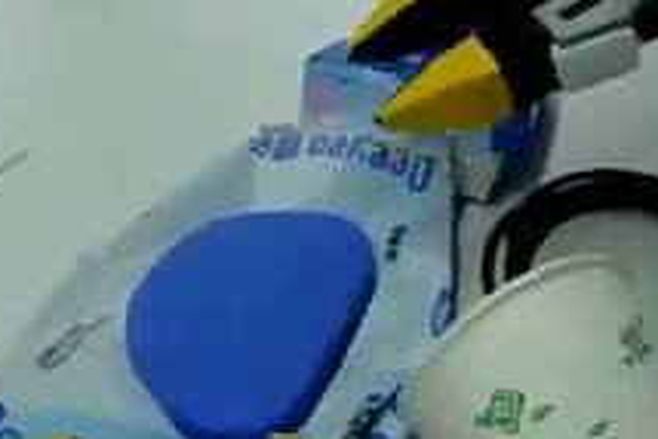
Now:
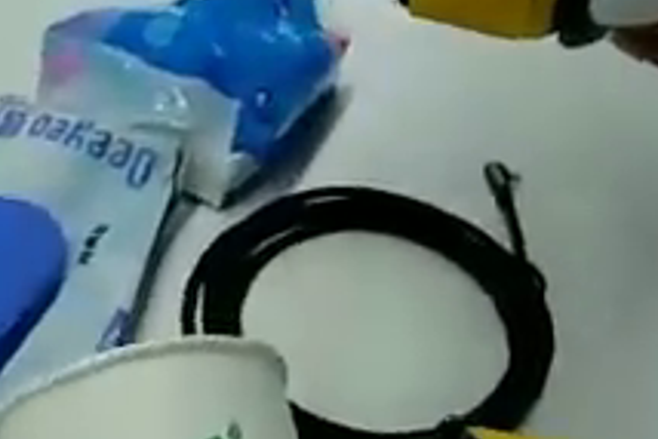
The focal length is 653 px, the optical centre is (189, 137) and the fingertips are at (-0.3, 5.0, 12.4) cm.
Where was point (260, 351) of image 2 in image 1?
[629, 272]
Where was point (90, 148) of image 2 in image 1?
[372, 160]
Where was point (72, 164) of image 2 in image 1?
[358, 176]
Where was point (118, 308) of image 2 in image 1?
[441, 289]
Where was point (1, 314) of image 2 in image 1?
[331, 313]
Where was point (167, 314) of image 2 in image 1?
[472, 293]
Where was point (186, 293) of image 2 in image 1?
[483, 274]
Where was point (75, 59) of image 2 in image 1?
[335, 85]
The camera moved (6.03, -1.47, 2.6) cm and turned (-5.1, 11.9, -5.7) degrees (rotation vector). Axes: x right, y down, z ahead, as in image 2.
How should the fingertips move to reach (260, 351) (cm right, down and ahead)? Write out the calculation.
Same point in image 1: (629, 272)
Lens distortion: too large to triangulate
Estimated depth: about 13.2 cm
Right of the camera: about 1.5 cm
Down from the camera: about 4.5 cm
Offset = (right, down, depth) - fingertips = (1.5, 4.5, 13.2) - (-0.3, 5.0, 12.4) = (1.8, -0.5, 0.8) cm
Between the fingers? maybe
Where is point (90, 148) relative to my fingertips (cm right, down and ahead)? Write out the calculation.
Same point in image 1: (372, 160)
Lens distortion: small
Without the rotation = (372, 160) rotated by (5.1, -11.9, 5.7) degrees = (232, 113)
Shift in x = 232 - 90 = 142 px
Pixels from centre = 232 - 189 = 43 px
Depth = (focal length * move right - pixels from centre * move ahead) / shift = (653 * 6.03 - 43 * 2.6) / 142 = (3937.59 - 111.8) / 142 = 3825.79 / 142 = 26.9 cm
Right of the camera = (x - centre x) * depth / focal length = (90 - 189) * 26.9 / 653 = -4.1 cm
Down from the camera = (y - centre y) * depth / focal length = (148 - 137) * 26.9 / 653 = 0.5 cm
Offset = (right, down, depth) - fingertips = (-4.1, 0.5, 26.9) - (-0.3, 5.0, 12.4) = (-3.8, -4.5, 14.5) cm
Between the fingers? no
